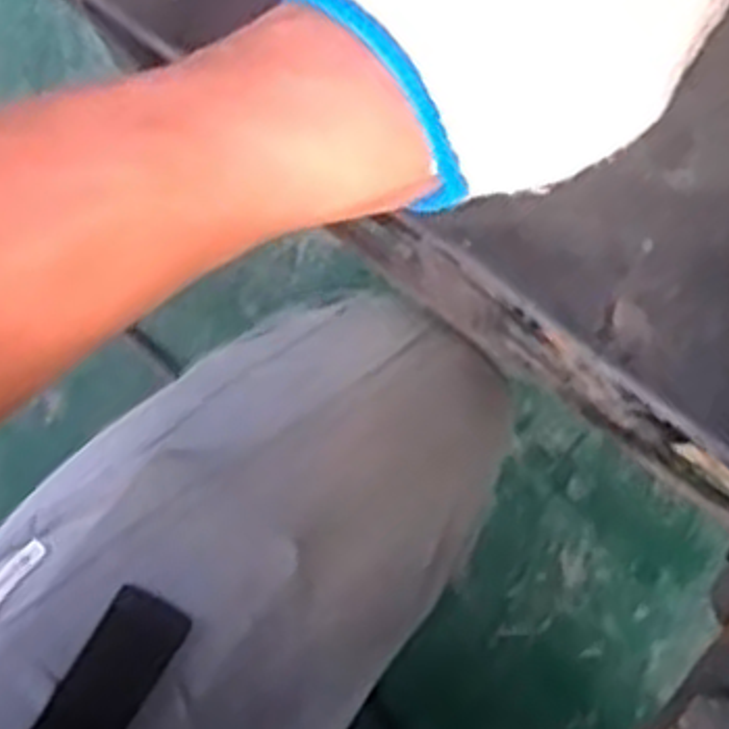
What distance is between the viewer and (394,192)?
1.100ft

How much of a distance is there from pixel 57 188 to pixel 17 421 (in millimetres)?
621

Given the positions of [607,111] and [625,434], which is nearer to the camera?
[607,111]

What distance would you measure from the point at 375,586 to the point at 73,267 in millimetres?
319

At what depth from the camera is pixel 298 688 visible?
0.589 meters

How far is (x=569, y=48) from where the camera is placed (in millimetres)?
349

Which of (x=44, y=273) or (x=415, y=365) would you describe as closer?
(x=44, y=273)

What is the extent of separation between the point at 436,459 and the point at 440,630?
307 millimetres

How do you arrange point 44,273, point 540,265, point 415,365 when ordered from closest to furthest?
point 44,273 < point 540,265 < point 415,365

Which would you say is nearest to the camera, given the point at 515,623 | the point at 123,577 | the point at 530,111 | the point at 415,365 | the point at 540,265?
the point at 530,111

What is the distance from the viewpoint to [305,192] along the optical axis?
12.94 inches

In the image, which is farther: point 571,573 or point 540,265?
point 571,573

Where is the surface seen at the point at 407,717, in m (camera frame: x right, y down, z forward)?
(0.027, 0.225, 0.867)

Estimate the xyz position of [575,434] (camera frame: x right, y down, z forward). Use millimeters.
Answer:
(140, 47, 927)

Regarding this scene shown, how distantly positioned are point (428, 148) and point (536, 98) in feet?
0.133

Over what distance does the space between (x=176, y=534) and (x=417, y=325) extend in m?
0.153

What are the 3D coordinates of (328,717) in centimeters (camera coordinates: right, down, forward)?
(-1.6, 15.9, 61.3)

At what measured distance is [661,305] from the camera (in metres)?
0.393

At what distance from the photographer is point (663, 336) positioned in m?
0.390

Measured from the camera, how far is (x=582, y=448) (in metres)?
0.926

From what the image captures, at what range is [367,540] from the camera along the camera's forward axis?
1.940ft

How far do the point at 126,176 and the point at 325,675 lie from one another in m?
0.338

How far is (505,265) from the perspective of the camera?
396 millimetres
